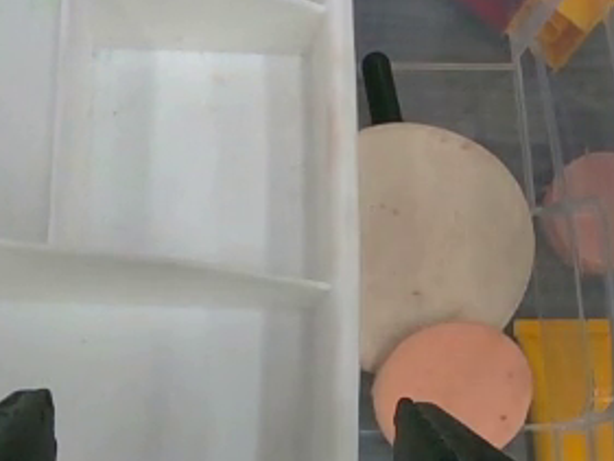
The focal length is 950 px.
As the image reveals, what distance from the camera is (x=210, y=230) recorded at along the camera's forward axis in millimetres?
212

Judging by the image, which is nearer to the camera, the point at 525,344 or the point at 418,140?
the point at 418,140

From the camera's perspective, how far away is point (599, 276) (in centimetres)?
44.2

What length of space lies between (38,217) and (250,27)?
63mm

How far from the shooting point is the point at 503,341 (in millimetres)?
318

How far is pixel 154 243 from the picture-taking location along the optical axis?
21.0 centimetres

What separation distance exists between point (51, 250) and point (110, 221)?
1.78 inches

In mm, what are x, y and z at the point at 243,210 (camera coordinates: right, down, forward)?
(-15, -4, 213)

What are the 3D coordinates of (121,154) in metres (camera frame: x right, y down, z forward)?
(-0.043, -0.017, 0.216)

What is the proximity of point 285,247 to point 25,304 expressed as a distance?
5.8 cm

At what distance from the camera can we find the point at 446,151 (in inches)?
13.22

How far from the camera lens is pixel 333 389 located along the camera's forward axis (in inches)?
7.42

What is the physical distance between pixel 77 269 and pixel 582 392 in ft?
0.981

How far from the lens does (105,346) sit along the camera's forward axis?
0.202 m

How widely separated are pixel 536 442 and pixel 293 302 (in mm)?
249

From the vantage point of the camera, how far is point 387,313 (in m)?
0.322

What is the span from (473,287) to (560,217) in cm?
12.6

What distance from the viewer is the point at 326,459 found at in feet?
0.608

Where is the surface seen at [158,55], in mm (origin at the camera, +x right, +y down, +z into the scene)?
(-35, -40, 222)
